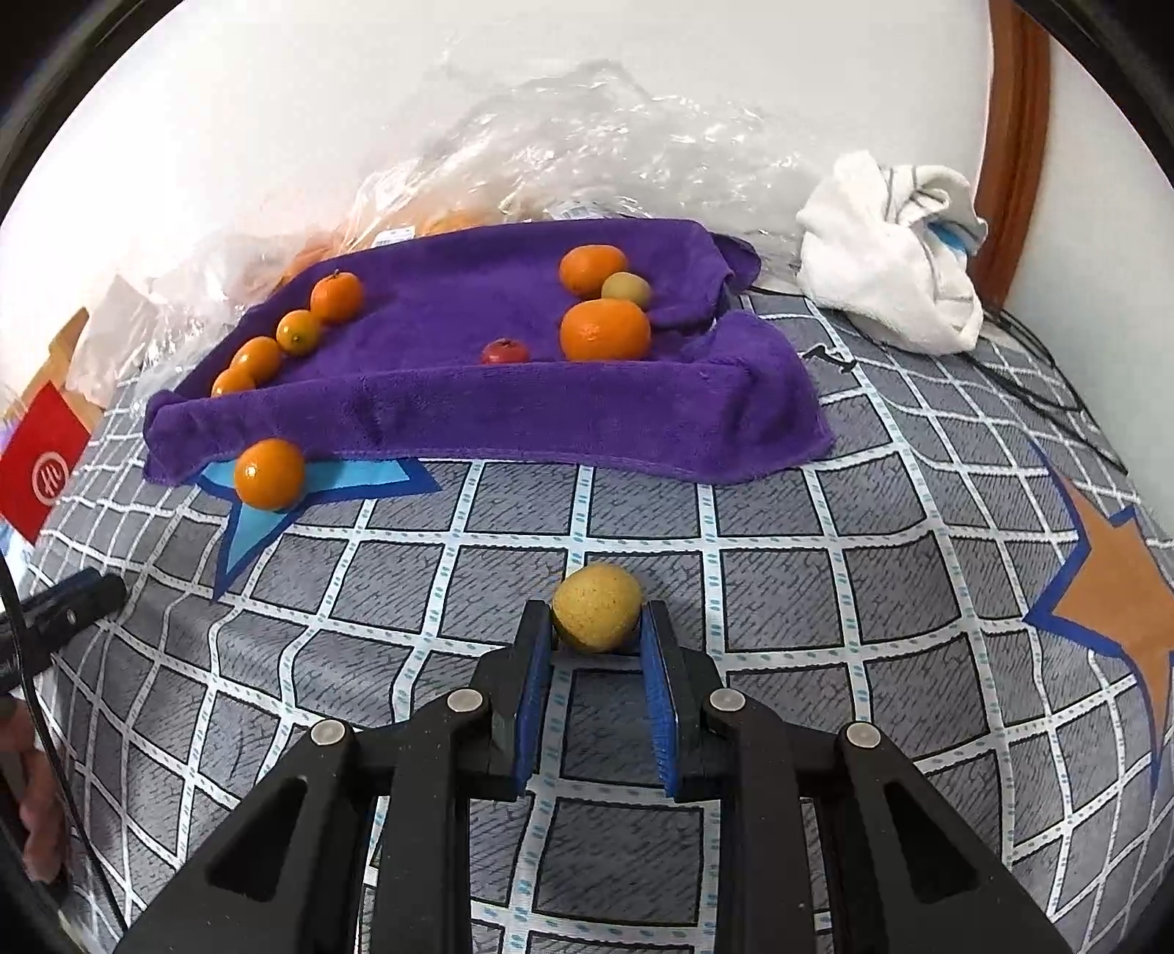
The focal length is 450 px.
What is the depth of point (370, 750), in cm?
6.5
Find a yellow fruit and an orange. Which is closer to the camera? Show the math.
Yellow fruit: pixel (596, 604), depth: about 11.0 cm
Orange: pixel (605, 329), depth: about 18.2 cm
Compare the depths: 11.0 < 18.2
Closer: yellow fruit
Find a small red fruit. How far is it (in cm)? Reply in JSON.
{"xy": [499, 352], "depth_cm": 18.6}
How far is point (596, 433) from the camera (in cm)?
16.0
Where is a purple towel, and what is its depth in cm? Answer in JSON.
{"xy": [723, 405], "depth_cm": 14.4}
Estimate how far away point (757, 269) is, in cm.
26.8
